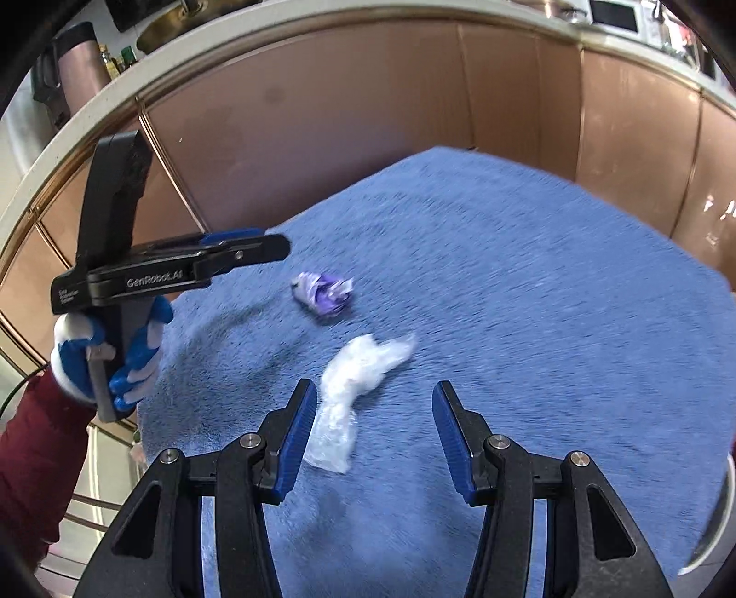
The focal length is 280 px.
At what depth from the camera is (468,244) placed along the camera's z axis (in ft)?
0.900

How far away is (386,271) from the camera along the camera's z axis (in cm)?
27.4

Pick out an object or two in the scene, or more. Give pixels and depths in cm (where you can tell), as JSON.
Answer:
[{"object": "purple wrapper", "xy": [324, 292], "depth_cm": 23.6}, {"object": "towel", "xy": [529, 285], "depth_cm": 22.5}, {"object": "clear plastic scrap", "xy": [350, 391]}]

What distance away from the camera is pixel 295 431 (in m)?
0.084

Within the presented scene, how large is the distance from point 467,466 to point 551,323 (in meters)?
0.177

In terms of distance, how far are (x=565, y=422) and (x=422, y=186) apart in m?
0.340

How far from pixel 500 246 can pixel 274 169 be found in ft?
1.160

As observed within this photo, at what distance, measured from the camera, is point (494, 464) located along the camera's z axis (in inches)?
2.71

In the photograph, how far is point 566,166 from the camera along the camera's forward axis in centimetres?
75.2

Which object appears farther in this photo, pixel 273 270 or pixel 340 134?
pixel 340 134

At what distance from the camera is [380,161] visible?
0.471 metres

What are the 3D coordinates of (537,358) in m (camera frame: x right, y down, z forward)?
(0.120, 0.034, 0.183)

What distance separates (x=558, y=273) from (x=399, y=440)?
0.205 meters

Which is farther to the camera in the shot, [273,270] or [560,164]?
[560,164]

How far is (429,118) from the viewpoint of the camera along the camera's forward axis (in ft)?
1.479

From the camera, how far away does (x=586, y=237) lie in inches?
9.57

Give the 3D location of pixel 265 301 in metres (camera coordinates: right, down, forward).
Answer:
(-0.116, -0.012, 0.285)

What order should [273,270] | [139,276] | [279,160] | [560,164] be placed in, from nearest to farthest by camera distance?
1. [139,276]
2. [273,270]
3. [279,160]
4. [560,164]
